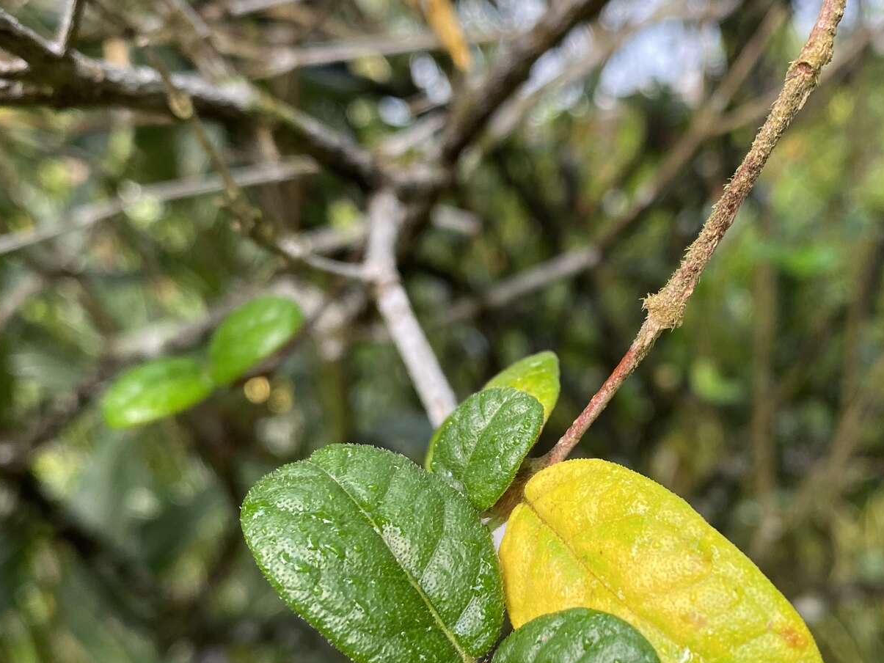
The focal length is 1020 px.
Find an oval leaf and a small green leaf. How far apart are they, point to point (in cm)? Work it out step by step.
Oval leaf: at (672, 606), depth ≈ 13.6 cm
Small green leaf: at (381, 567), depth ≈ 14.3 cm
Difference in the image plane ≈ 4.0 cm
Depth difference = 14.3 − 13.6 = 0.7 cm
Straight-line distance = √(difference in the image plane² + depth difference²) = √(4.0² + 0.7²) = 4.1 cm
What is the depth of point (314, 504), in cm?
14.3
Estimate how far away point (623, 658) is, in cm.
13.1
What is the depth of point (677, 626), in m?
0.137
